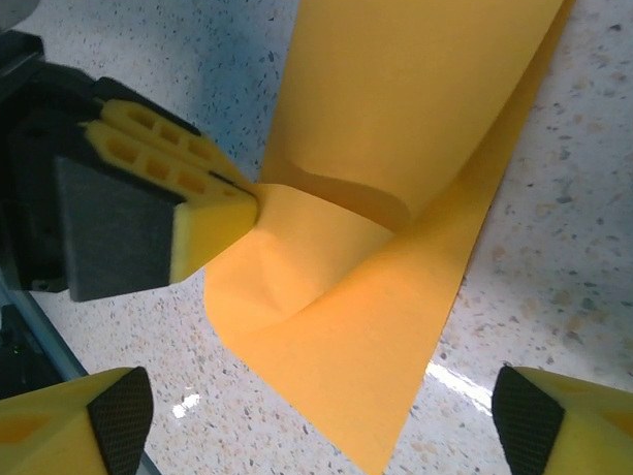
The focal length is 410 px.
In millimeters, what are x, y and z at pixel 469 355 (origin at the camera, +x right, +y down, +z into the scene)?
(47, 37, 125)

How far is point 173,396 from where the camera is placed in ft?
0.79

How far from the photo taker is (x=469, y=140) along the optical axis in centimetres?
12.2

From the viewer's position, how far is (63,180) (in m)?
0.11

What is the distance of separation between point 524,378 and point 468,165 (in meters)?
0.07

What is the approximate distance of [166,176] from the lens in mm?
130

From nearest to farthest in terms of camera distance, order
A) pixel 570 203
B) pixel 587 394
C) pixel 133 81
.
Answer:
pixel 587 394 → pixel 570 203 → pixel 133 81

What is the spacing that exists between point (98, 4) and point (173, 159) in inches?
9.19

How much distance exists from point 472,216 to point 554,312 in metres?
0.03

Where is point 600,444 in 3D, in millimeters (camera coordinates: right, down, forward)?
(43, 31, 60)

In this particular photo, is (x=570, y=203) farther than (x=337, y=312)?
No

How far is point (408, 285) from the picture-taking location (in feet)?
0.45

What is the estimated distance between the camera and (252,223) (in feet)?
0.51

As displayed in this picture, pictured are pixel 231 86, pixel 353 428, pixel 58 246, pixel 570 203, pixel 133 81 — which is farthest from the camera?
pixel 133 81

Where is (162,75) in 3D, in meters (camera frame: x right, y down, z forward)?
(-0.090, -0.094, 0.234)

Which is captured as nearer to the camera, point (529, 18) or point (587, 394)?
point (587, 394)

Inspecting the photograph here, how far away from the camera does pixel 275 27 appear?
6.79 inches

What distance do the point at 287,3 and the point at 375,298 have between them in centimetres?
12.6

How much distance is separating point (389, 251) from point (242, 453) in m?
0.14

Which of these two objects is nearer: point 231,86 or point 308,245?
point 308,245

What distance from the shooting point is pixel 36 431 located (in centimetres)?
6.5

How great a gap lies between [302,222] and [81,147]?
0.239 ft

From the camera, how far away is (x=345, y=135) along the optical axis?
151 mm
